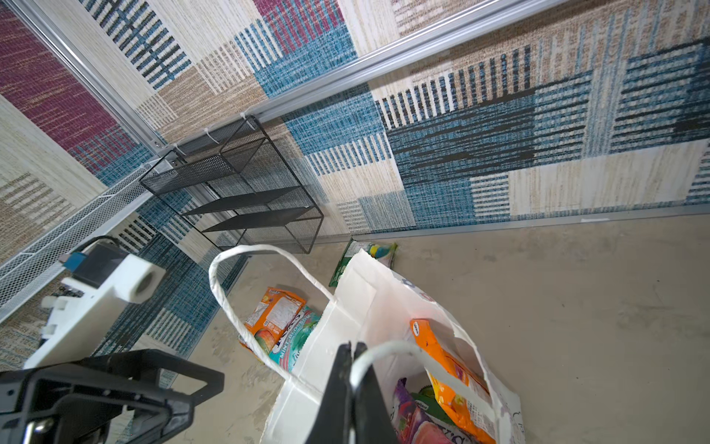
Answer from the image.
Input: Which is farther from the spot the photo was taken from, the spot at x=622, y=50 or the spot at x=606, y=144?
Options: the spot at x=622, y=50 | the spot at x=606, y=144
Output: the spot at x=606, y=144
Input: Could you work out the distance between the spot at x=264, y=179 and the spot at x=200, y=137?
Options: 0.11 metres | 0.28 metres | 0.07 metres | 0.18 metres
Output: 0.18 metres
Input: Which is closer to the camera if you compare the spot at x=615, y=162 and the spot at x=247, y=381?
Options: the spot at x=247, y=381 | the spot at x=615, y=162
Output: the spot at x=615, y=162
Input: Estimate the real-world distance between the spot at x=284, y=140 and the spot at x=247, y=381.
Options: 1.12 metres | 0.52 metres
Output: 0.52 metres
Input: In this picture, how far from the camera is the spot at x=284, y=140?
Options: 0.86 metres | 0.60 metres
Output: 0.60 metres
Input: What is the distance between the camera and the spot at x=264, y=179?
Options: 0.10 metres | 0.71 metres | 0.19 metres | 0.37 metres
Output: 0.71 metres
Input: what is distance of the spot at x=200, y=137 to the camera
Options: 0.61 metres | 0.41 metres
Output: 0.61 metres
